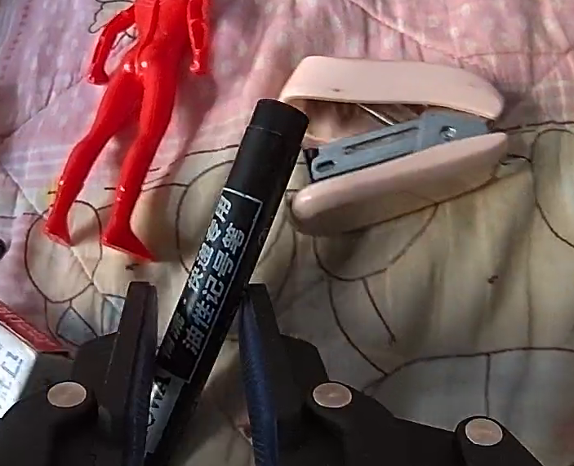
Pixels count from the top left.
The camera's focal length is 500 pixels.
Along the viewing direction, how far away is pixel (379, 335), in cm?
Roughly 12.4 cm

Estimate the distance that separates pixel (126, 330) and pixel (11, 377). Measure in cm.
Roughly 4.9 cm

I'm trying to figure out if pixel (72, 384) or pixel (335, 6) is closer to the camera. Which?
Pixel (72, 384)

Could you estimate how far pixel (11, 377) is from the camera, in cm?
Roughly 11.8 cm

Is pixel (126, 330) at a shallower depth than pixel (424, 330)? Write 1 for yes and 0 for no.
1

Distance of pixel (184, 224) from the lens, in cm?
Roughly 14.2 cm

